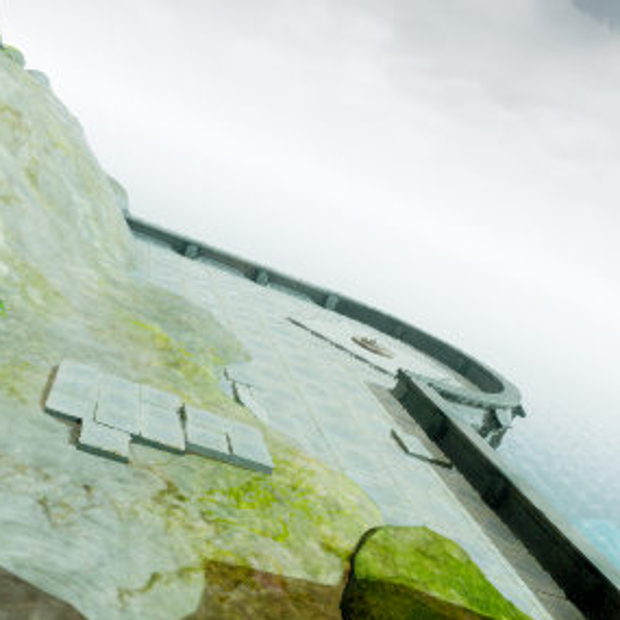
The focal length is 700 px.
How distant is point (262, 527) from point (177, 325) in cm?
973

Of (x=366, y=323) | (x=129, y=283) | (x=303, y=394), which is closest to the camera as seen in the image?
(x=303, y=394)

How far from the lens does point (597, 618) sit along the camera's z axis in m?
13.4

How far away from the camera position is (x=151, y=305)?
1983cm

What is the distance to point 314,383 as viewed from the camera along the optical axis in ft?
69.6

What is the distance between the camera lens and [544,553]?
50.1 ft

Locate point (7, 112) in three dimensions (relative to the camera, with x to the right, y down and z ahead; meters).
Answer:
(-10.05, -6.45, 22.46)

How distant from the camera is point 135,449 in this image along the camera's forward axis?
10.7 metres

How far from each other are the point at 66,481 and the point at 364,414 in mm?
12424

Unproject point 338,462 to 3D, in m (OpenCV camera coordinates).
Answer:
(0.55, 3.51, 15.74)

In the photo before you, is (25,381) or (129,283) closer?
(25,381)

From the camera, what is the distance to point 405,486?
16133mm

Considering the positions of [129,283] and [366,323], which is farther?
[366,323]

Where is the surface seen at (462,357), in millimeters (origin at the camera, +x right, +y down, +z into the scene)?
(6712, 2411, 33426)

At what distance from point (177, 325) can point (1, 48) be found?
17935 millimetres

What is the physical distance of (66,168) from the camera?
80.9ft

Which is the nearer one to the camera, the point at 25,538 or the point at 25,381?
the point at 25,538

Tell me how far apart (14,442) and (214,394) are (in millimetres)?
5846

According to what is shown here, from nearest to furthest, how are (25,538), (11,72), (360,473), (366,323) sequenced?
(25,538), (360,473), (11,72), (366,323)

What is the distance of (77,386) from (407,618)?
6552 millimetres

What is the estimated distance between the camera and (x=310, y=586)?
357 inches

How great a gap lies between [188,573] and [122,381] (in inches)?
216

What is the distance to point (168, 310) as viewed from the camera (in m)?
20.1
